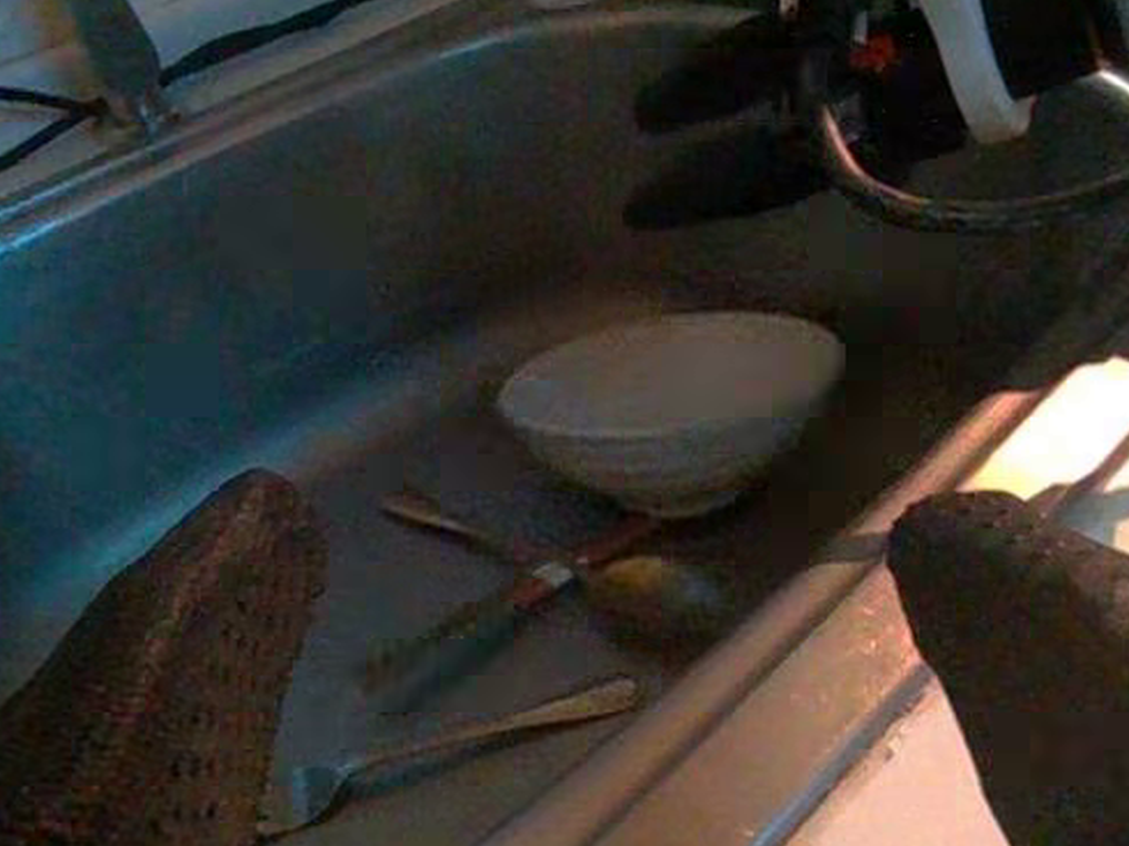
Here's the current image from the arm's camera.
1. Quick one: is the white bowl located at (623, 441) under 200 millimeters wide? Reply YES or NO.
YES
